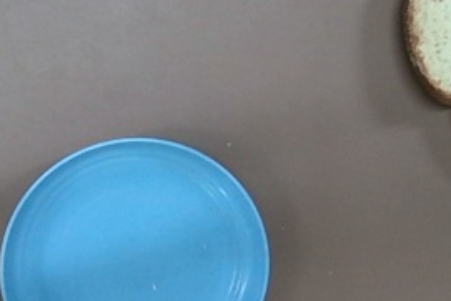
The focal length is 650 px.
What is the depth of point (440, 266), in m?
0.526
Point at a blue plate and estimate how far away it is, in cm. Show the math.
Pixel: (133, 270)
Opposite edges: (0, 266), (268, 266)
Size in the image = 268 - 0 = 268 px
Actual size ≈ 19.9 cm
Distance from the camera = focal length · actual size / size in the image = 650 · 19.9 / 268 = 48.3 cm
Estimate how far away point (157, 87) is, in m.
0.474
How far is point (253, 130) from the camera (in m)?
0.488
